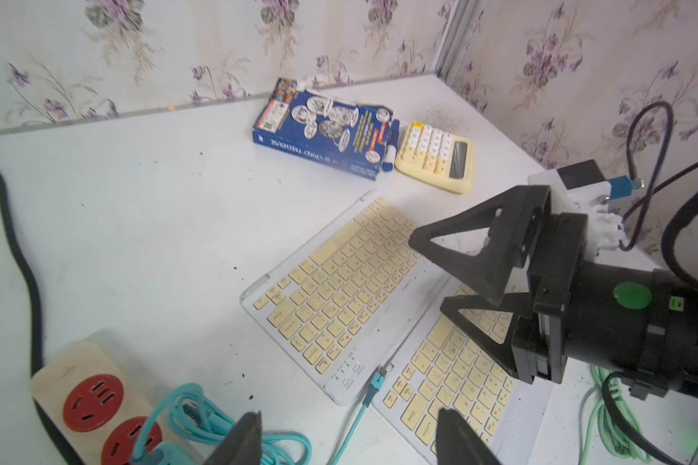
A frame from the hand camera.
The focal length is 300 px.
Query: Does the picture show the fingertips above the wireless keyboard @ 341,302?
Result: no
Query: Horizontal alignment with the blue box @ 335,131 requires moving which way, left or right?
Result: left
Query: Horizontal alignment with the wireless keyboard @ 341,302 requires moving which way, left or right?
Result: left
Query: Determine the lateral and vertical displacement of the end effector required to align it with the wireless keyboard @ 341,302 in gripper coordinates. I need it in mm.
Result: left 13 and down 110
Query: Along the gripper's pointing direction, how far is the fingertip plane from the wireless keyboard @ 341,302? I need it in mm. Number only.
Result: 217
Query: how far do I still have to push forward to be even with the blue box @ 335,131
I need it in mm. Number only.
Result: 437
